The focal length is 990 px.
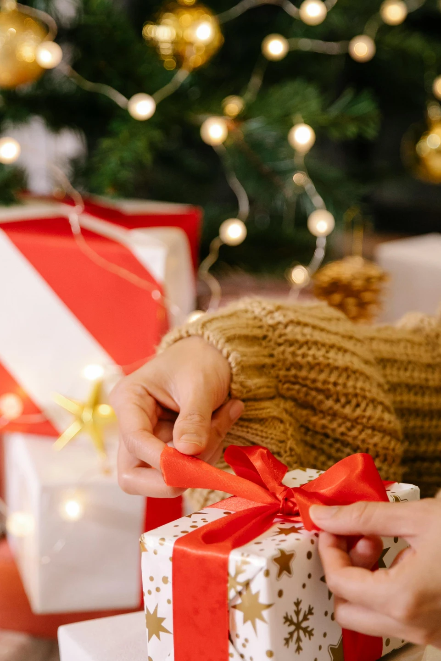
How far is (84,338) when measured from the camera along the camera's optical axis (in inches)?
41.6

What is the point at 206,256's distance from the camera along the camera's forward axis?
1274 millimetres

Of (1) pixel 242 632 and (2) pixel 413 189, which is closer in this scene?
(1) pixel 242 632

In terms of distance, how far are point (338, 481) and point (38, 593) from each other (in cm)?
52

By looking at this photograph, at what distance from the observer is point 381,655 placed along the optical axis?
623mm

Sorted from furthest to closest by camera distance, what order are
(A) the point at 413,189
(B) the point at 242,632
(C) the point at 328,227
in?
1. (A) the point at 413,189
2. (C) the point at 328,227
3. (B) the point at 242,632

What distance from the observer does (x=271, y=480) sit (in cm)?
60

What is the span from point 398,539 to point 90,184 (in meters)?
0.72

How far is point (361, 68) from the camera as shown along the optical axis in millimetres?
1554

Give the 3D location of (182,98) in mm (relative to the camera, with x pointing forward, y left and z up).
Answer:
(1158, 44, 276)

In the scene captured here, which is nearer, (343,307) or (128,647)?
(128,647)

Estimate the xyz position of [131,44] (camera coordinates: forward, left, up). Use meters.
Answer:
(1.11, 0.10, 0.33)

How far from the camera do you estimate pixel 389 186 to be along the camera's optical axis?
1.79 metres

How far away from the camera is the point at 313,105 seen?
1125 millimetres

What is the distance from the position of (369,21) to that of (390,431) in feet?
2.51

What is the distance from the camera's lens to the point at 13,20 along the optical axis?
39.8 inches

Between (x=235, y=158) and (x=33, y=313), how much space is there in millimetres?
333

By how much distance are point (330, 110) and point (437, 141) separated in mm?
260

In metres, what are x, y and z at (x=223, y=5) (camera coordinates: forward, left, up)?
(1.35, 0.00, 0.45)

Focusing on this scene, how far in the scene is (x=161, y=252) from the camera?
1.02m

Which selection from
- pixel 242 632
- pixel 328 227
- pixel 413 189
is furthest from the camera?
pixel 413 189

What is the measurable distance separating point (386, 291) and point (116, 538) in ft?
1.75
